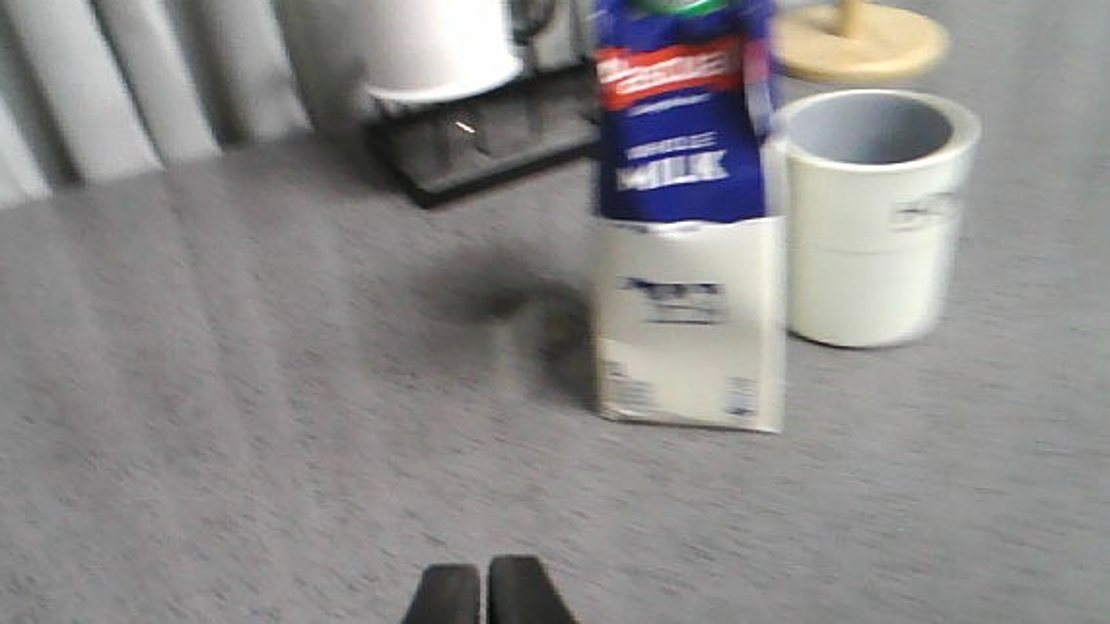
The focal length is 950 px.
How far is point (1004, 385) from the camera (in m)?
0.42
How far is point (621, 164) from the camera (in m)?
0.35
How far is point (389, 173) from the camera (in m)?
0.67
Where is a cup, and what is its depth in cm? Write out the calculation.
Location: (846, 210)
Edges: (875, 90), (875, 345)
Size in the image = 345 - 90 = 255 px
Physical size ≈ 12.2 cm
Depth = focal length × physical size / size in the image = 950 × 12.2 / 255 = 45.5 cm
